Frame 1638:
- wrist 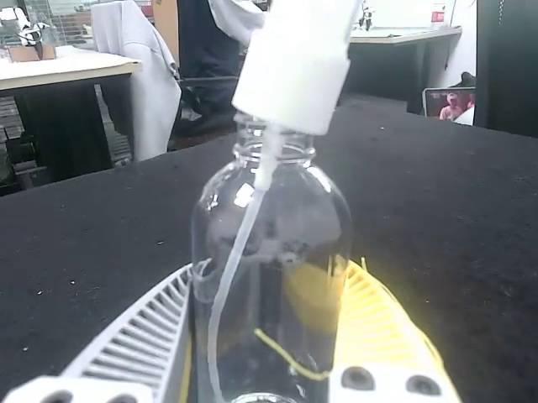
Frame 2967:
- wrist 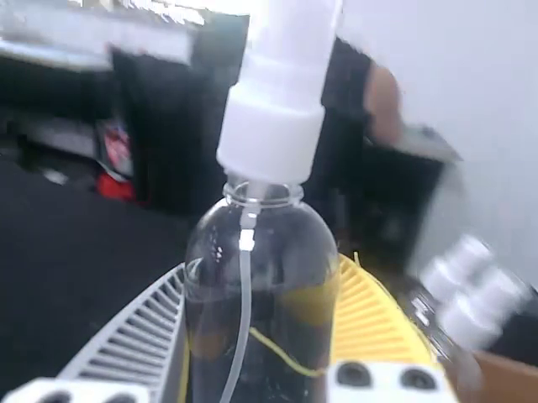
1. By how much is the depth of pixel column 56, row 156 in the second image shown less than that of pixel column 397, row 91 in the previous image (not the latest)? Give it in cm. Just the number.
72.6
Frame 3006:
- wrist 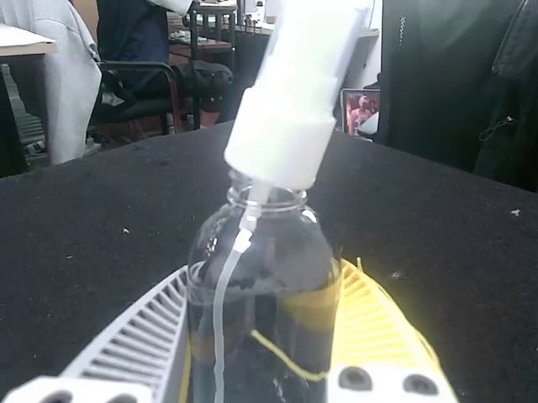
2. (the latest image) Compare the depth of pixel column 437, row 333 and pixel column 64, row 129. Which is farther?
pixel column 64, row 129
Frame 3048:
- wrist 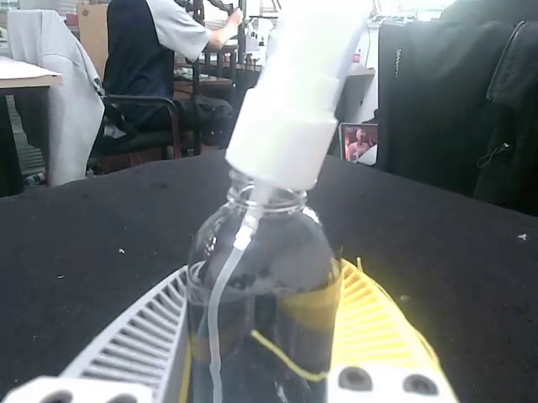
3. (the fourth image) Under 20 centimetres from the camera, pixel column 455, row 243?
no
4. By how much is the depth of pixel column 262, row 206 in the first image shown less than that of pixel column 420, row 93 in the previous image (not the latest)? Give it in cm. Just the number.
56.9
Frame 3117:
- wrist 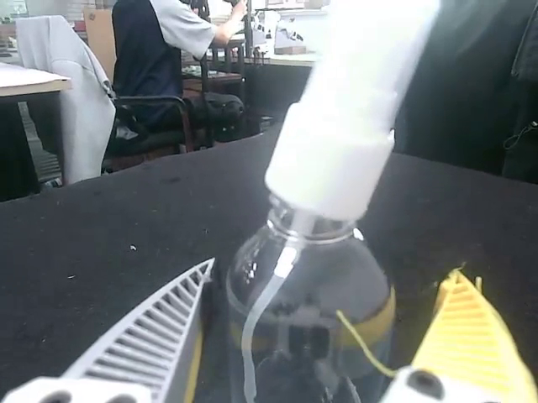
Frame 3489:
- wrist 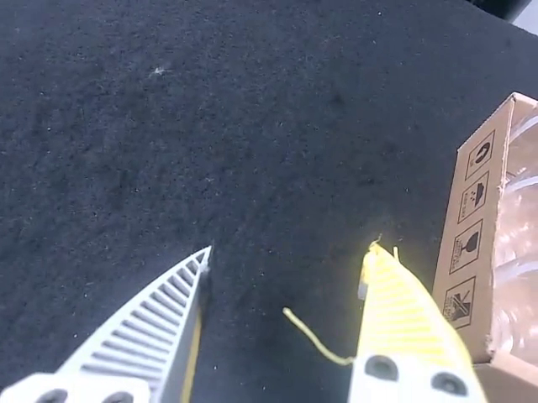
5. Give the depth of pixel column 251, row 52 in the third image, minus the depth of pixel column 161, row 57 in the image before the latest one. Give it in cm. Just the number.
44.9
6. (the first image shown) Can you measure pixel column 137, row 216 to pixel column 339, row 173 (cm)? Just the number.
18.1
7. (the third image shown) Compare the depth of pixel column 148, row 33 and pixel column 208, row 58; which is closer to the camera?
pixel column 148, row 33
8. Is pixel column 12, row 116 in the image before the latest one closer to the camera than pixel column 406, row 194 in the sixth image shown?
no
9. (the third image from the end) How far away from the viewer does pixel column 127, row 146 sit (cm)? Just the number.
197.6
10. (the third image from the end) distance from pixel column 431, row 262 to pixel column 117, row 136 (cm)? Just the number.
189.1
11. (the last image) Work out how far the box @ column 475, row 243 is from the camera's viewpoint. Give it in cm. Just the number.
17.7
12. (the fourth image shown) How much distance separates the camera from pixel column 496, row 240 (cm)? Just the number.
34.5
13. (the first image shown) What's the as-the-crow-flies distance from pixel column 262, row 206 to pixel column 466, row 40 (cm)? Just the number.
299.6
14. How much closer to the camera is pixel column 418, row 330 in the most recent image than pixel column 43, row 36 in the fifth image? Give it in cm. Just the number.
147.3
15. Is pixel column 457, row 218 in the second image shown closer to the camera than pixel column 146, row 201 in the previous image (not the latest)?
no
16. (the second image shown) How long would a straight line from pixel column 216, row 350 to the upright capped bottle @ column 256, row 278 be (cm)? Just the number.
2.3
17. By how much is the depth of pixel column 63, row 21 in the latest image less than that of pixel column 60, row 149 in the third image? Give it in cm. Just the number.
142.5
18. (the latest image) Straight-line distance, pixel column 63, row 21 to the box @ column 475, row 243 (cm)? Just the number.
28.3
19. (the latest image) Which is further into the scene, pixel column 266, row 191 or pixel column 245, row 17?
pixel column 245, row 17
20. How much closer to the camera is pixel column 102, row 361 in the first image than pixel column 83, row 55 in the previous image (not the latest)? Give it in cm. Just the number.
153.1
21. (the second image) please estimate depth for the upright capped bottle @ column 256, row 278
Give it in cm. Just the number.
9.3
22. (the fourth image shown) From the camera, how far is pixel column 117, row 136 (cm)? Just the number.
195.2
